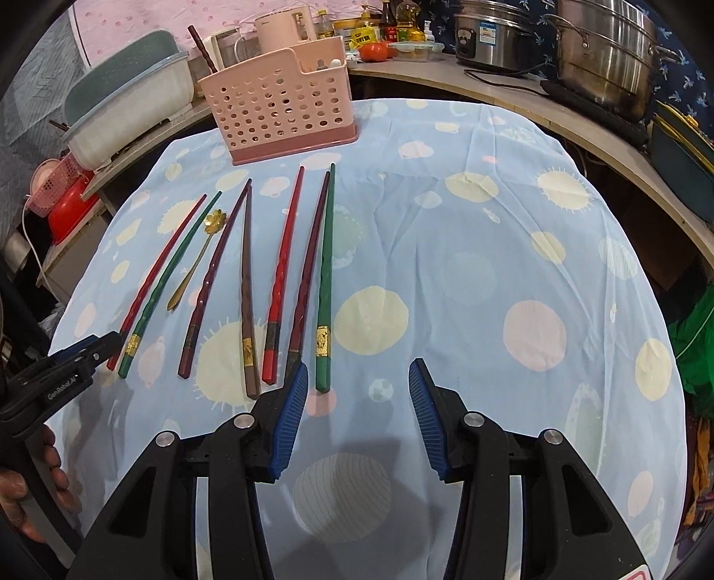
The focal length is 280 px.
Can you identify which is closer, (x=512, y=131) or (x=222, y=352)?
(x=222, y=352)

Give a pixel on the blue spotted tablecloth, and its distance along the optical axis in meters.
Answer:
(469,268), 0.180 meters

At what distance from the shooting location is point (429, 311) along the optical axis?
167 millimetres

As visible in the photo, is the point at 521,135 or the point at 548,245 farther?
the point at 521,135

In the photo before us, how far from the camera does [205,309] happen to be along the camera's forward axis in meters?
0.192

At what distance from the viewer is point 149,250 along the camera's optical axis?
0.838ft

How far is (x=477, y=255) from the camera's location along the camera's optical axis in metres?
0.184

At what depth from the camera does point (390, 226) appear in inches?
8.34

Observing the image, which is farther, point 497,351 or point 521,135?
point 521,135

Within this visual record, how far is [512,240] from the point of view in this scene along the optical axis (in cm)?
18.7

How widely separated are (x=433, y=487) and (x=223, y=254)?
236mm

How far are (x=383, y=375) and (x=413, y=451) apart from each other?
0.045 metres

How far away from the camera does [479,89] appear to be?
0.396m

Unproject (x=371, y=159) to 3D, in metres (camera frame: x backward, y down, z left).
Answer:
(-0.278, -0.156, -0.014)

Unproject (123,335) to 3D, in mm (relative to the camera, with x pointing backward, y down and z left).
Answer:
(-186, 33, 218)

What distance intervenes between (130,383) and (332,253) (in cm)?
19.9

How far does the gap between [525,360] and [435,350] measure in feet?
0.184

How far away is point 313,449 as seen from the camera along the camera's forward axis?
5.10 inches
